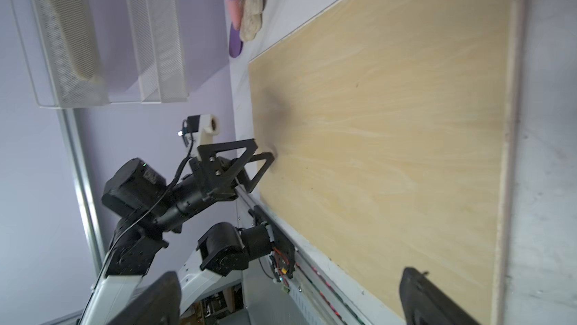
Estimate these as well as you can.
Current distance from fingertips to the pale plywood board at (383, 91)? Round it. about 19 centimeters
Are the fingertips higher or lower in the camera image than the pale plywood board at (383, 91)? lower
